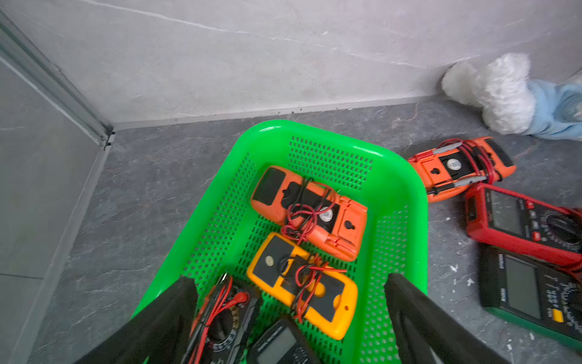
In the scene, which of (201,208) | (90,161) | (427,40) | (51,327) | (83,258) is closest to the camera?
(201,208)

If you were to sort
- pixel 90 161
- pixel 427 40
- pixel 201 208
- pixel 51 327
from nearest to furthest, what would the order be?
pixel 201 208
pixel 51 327
pixel 427 40
pixel 90 161

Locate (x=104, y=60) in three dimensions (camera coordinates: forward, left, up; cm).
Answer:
(36.4, 33.5, 19.0)

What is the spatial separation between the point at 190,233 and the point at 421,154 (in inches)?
14.75

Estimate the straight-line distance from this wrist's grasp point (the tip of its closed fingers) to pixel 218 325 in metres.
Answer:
0.202

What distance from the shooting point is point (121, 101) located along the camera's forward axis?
1.414 feet

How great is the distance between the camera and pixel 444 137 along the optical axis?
1.407ft

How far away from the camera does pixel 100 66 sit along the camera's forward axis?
373 mm

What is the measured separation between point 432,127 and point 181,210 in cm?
52.7

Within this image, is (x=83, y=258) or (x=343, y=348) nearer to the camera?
(x=343, y=348)

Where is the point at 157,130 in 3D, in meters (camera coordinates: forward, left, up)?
(0.440, 0.289, 0.087)

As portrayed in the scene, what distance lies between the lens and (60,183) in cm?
38.6

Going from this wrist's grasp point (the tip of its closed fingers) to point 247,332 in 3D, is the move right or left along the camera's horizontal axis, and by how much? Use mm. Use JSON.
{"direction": "left", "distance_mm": 50}

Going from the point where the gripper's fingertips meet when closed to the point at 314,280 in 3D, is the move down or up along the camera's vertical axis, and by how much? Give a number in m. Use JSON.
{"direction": "down", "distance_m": 0.074}

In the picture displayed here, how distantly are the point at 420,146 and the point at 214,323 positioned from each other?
1.480 feet

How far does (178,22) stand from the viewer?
331 mm

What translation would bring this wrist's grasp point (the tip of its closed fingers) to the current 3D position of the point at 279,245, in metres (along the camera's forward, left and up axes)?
(0.187, 0.016, -0.043)

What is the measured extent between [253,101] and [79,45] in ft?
0.992

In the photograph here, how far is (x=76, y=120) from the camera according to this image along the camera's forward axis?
0.419 metres

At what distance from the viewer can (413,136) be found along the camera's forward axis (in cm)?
43.0

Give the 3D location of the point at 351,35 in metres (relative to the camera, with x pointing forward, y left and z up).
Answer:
(0.378, -0.113, 0.240)

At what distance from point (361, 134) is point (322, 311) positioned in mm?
321

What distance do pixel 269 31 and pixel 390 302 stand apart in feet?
1.316

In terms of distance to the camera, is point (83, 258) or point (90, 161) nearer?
point (83, 258)

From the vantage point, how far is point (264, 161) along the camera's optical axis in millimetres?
336

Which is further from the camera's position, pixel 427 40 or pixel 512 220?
pixel 427 40

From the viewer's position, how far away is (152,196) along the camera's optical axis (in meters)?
0.365
